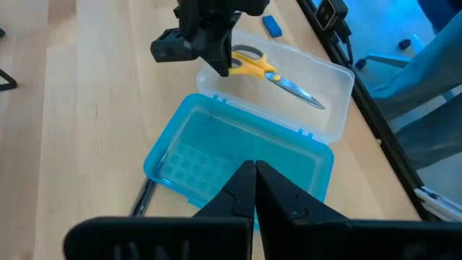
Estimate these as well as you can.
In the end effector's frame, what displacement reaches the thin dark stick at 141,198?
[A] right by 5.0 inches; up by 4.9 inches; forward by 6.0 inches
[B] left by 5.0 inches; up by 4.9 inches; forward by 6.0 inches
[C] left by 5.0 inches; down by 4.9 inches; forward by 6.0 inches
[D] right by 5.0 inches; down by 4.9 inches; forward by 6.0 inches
[C]
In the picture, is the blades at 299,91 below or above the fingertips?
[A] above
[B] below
[A]
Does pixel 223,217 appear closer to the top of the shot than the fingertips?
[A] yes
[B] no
[B]
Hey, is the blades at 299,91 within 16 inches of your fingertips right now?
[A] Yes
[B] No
[A]
